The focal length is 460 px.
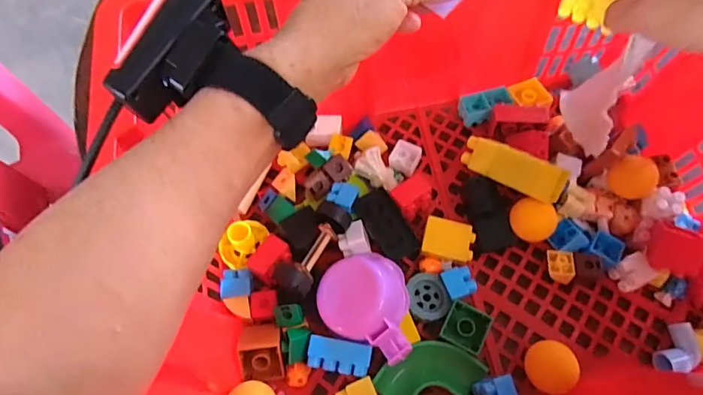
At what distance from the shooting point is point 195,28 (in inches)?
8.67

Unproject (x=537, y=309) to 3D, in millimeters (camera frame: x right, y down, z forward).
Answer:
(151, 90, 375)

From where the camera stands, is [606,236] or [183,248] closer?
[183,248]

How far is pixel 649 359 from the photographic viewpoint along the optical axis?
358mm

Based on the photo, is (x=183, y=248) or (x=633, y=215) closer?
(x=183, y=248)

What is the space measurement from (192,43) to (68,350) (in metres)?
0.141

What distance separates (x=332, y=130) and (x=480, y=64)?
0.151 metres

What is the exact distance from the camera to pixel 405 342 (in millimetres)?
345

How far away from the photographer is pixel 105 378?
0.181 meters

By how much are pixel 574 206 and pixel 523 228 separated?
4.6 cm

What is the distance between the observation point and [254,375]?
0.356 metres

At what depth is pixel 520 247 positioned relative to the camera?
39.9cm

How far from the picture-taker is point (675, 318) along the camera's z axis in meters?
0.371

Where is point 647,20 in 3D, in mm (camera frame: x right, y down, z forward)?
(190, -114, 297)

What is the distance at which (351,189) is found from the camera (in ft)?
1.307

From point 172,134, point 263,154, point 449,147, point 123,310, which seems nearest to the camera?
point 123,310

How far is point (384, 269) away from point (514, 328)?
0.118 meters

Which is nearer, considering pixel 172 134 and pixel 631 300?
pixel 172 134

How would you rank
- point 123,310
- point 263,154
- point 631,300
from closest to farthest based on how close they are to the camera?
point 123,310 → point 263,154 → point 631,300

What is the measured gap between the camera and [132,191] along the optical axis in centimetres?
19.5

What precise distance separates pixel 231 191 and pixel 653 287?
1.157ft

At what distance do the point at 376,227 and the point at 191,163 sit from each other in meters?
0.217

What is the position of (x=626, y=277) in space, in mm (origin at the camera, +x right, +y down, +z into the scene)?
(221, 64, 371)
